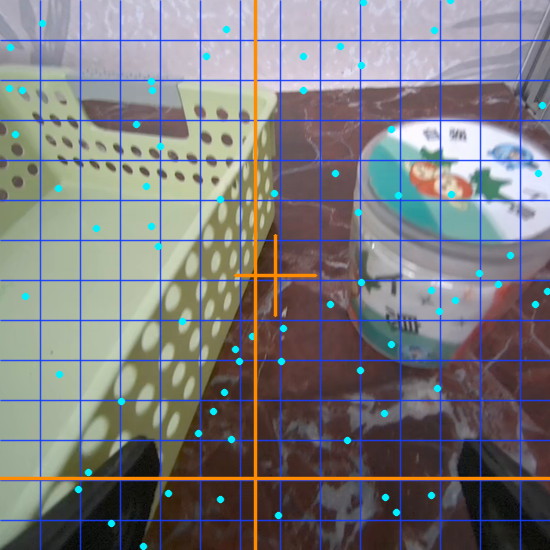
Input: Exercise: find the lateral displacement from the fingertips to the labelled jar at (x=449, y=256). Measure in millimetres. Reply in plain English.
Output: I'd say 48 millimetres to the right.
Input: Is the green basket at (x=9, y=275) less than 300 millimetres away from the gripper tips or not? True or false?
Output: True
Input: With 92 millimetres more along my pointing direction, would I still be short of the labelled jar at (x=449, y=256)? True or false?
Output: False
